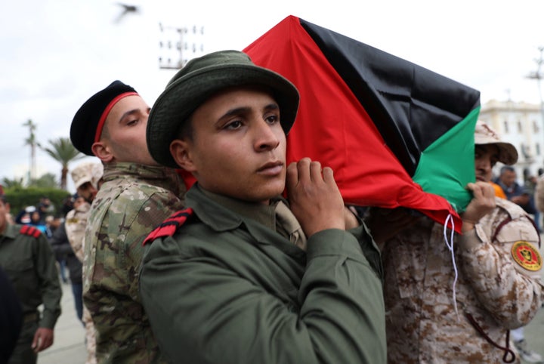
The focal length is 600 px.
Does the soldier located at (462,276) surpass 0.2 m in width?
Yes.
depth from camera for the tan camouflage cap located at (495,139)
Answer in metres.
2.1 m.
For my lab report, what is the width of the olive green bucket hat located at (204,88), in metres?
0.3 m.
